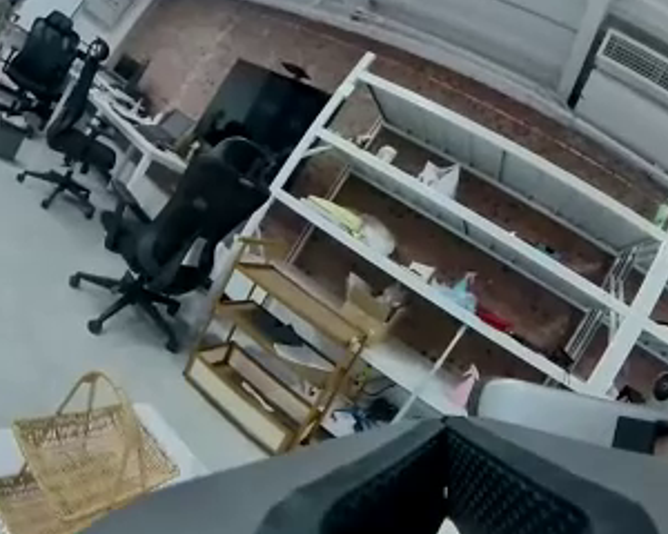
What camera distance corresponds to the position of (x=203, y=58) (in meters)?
3.35

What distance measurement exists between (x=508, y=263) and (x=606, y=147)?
1.12 meters

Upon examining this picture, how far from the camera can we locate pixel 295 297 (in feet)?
5.24

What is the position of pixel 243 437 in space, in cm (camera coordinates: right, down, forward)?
(-44.1, 77.5, 152.5)

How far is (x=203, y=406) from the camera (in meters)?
1.59

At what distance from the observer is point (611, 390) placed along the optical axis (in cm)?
126.6

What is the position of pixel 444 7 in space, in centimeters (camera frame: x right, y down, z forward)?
(73.5, -202.7, 210.1)

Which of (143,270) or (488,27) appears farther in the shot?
(488,27)

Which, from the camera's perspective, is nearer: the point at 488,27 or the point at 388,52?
the point at 488,27

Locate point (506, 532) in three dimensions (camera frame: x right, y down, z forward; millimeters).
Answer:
(42, 75, 72)

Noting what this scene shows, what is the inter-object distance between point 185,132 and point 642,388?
386.9 centimetres

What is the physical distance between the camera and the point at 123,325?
176.8 centimetres

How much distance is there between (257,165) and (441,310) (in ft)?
4.60

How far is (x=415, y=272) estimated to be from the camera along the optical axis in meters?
1.71

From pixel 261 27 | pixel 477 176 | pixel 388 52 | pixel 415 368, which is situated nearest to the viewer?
pixel 415 368

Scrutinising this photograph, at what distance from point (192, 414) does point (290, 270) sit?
1.16 metres

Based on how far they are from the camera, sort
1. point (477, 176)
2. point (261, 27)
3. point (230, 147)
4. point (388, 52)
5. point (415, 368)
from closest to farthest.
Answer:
point (230, 147) → point (415, 368) → point (477, 176) → point (388, 52) → point (261, 27)

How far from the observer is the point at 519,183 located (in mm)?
1780

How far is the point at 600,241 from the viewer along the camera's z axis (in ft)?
5.44

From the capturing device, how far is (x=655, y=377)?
4.793 ft

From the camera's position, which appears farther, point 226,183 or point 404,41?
point 404,41

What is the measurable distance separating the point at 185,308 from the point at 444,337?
172.5cm

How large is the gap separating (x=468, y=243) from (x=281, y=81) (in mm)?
1757
